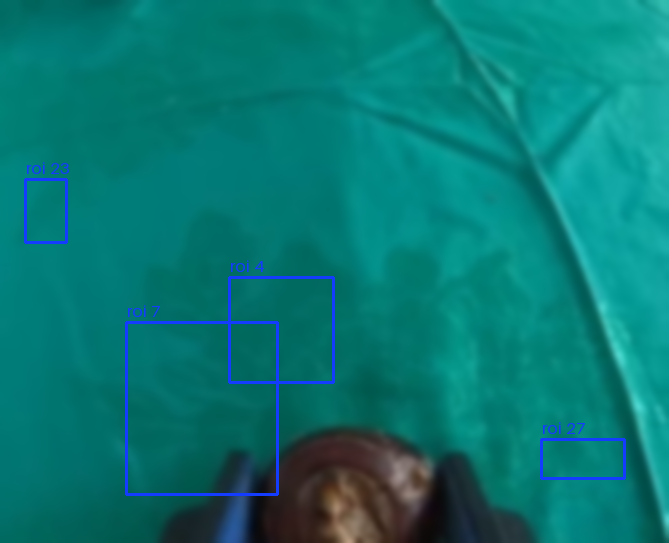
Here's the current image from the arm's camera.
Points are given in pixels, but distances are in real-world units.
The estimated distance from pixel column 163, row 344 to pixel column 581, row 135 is 17.1cm.
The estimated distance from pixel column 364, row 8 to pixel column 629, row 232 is 16.0cm.
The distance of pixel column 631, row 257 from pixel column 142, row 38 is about 23.0cm.
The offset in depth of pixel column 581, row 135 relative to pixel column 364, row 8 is -4.6cm.
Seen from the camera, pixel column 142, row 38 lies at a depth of 22.7cm.
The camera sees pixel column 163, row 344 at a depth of 14.3cm.
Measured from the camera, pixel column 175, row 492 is 12.1cm away.
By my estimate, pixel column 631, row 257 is 15.9cm from the camera.
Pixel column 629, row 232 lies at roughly 16.5cm from the camera.
